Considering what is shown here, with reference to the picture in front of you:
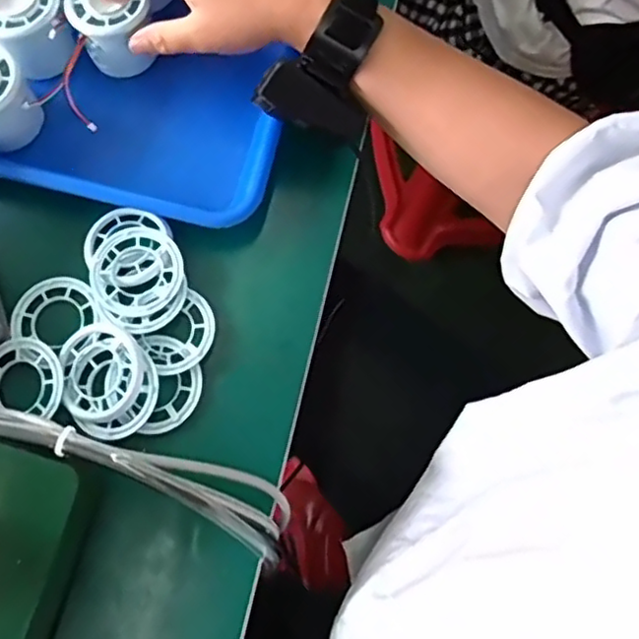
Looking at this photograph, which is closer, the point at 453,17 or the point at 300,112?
the point at 300,112

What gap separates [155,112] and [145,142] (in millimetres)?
24

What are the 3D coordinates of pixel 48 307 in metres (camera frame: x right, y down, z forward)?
(-0.175, -0.008, 0.392)

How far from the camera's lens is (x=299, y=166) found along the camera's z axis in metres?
0.44

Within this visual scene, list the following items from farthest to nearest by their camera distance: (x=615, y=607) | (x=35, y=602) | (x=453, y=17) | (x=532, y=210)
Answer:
(x=453, y=17)
(x=532, y=210)
(x=35, y=602)
(x=615, y=607)

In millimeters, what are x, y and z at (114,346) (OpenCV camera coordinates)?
(-124, 15, 372)

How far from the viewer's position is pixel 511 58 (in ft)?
2.21

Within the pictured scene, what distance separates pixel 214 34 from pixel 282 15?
0.150 feet

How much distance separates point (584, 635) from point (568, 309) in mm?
150

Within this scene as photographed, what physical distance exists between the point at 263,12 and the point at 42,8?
15.6 cm

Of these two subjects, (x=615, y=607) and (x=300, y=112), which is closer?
(x=615, y=607)

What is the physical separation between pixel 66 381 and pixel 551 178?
11.92 inches

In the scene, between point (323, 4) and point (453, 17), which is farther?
point (453, 17)

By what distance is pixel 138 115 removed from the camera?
43.5 cm

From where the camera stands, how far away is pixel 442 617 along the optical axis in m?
0.32

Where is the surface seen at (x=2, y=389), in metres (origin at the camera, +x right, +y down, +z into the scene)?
(-0.194, 0.042, 0.377)

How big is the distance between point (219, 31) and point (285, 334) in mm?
219

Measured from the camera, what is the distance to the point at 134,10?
0.39 meters

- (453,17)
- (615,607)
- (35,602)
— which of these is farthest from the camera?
(453,17)

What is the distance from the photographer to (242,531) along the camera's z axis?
351 mm

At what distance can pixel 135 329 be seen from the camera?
380mm

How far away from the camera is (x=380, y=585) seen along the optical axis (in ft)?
1.23

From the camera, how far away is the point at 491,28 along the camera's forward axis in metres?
0.67
